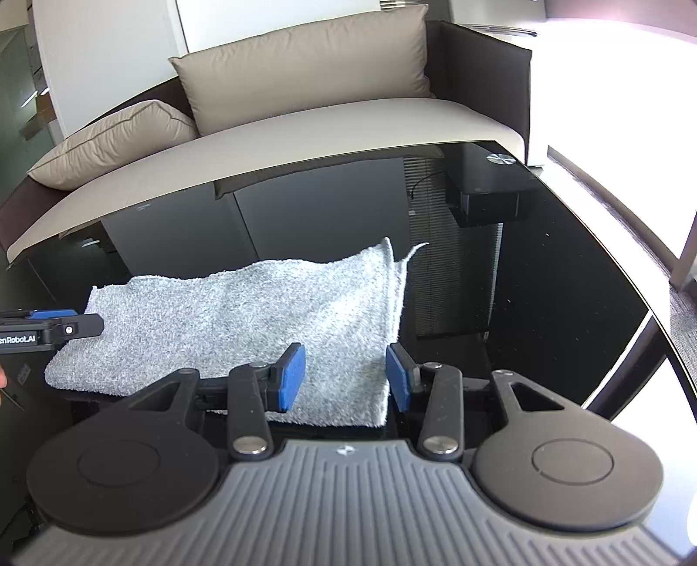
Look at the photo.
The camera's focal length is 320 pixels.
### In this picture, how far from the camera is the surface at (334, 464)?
5.3 centimeters.

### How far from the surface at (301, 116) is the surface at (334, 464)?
103.4 centimeters.

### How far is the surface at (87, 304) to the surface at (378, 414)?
32.5 centimeters.

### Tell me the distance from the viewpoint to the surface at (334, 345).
18.4 centimeters.

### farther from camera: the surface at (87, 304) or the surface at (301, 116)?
The surface at (301, 116).

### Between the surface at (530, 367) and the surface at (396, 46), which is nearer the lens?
The surface at (530, 367).

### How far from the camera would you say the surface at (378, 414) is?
14.6 centimeters.

